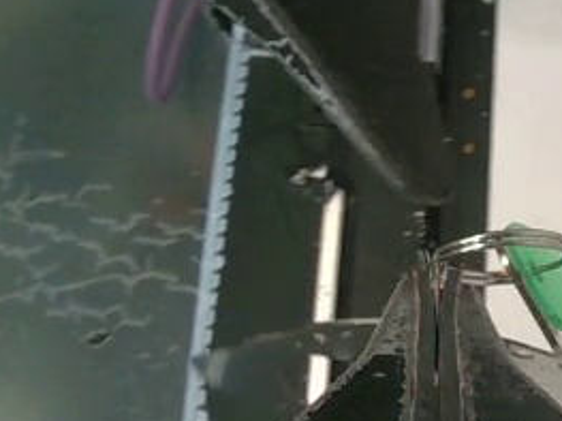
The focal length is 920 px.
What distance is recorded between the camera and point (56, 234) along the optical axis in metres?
0.585

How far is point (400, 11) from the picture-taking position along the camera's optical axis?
0.204 m

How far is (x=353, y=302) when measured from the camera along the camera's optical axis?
522 millimetres

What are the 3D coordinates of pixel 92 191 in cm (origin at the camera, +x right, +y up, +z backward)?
(-11.0, 1.2, -58.6)

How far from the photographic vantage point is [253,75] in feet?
1.894

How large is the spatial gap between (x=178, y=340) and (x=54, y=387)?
77mm

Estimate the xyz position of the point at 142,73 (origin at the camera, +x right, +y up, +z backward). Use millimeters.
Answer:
(-83, 86, -600)

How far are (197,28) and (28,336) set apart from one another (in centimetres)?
21.2

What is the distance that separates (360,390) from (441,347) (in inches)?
0.64

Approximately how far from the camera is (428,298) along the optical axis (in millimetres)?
128

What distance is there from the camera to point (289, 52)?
0.181 meters

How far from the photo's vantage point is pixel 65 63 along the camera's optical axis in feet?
2.035

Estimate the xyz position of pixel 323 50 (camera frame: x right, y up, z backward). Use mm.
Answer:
(9, 31, -181)

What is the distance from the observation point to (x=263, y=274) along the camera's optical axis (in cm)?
53.7

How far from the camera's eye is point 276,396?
515 millimetres
